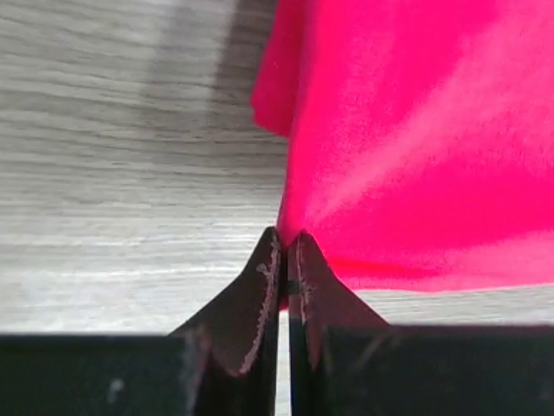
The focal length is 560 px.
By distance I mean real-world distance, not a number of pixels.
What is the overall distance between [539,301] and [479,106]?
0.455 feet

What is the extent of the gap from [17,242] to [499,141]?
161 mm

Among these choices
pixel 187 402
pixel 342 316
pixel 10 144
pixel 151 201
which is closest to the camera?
pixel 187 402

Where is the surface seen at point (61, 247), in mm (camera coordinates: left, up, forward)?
(66, -12, 174)

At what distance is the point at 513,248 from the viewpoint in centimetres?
19.9

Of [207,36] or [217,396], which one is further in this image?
[207,36]

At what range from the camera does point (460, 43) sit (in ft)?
0.59

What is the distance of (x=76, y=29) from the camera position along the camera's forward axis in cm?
15.2

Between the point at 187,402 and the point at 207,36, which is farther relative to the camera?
the point at 207,36

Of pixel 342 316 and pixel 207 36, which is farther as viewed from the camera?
pixel 207 36

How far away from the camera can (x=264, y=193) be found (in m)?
0.20

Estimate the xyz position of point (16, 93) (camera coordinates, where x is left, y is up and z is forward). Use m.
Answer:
(0.071, 0.031, 0.153)

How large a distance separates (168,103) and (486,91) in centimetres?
10.7

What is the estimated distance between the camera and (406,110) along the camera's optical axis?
0.18 meters

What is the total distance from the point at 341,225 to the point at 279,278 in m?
0.07

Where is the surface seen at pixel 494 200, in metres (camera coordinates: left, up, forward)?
(-0.078, 0.003, 0.196)

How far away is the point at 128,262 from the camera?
185mm

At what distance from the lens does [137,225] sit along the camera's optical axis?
18.1cm

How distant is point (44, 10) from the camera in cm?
14.8

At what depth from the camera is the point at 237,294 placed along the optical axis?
10.2 centimetres

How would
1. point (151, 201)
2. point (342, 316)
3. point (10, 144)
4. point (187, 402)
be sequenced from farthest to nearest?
point (151, 201), point (10, 144), point (342, 316), point (187, 402)

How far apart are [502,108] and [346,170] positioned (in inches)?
2.59
